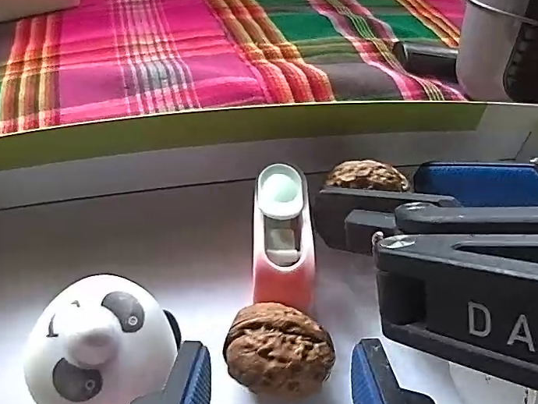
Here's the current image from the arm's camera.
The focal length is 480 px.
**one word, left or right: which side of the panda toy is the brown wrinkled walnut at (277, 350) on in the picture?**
right

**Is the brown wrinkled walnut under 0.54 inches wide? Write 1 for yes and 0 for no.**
0

